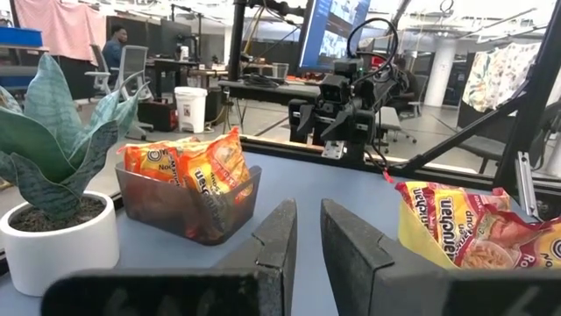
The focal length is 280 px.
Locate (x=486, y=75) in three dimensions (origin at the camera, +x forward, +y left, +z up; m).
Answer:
(4.780, -3.454, 1.443)

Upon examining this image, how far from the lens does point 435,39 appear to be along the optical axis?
4.554 metres

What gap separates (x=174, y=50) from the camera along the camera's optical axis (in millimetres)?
4516

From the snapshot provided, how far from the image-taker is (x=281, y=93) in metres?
1.178

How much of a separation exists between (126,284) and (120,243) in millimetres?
405

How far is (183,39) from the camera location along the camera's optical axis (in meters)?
4.551

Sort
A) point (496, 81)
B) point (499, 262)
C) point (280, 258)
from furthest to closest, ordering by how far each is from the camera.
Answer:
1. point (496, 81)
2. point (499, 262)
3. point (280, 258)

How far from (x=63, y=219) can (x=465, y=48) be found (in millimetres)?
5737

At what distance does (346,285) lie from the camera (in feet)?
0.248

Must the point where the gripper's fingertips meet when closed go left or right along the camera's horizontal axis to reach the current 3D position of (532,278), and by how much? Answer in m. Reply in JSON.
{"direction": "right", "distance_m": 0.021}

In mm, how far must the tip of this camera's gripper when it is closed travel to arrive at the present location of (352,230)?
34

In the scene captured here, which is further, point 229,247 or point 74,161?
point 229,247

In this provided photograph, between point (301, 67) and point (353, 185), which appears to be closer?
point (353, 185)

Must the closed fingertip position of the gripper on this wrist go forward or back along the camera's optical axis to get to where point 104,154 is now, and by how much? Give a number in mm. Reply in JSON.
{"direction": "forward", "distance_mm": 188}

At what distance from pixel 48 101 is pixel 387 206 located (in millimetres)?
544

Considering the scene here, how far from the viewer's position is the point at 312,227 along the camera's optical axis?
45.4 centimetres

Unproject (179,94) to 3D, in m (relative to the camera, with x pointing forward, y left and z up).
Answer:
(4.006, 1.468, 0.939)

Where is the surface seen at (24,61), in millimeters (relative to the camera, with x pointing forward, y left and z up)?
(3698, 3393, 1311)

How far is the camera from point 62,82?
13.26 inches

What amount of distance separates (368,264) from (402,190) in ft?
1.331

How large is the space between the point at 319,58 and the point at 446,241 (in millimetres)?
931

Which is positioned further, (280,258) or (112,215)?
(112,215)

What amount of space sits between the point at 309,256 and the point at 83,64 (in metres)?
5.583

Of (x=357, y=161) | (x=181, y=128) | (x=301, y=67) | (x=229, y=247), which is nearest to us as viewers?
(x=229, y=247)

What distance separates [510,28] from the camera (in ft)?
13.969

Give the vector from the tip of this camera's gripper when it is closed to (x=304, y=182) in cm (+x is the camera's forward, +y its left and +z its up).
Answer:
(52.4, -3.8, -2.8)

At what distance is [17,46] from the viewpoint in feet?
11.470
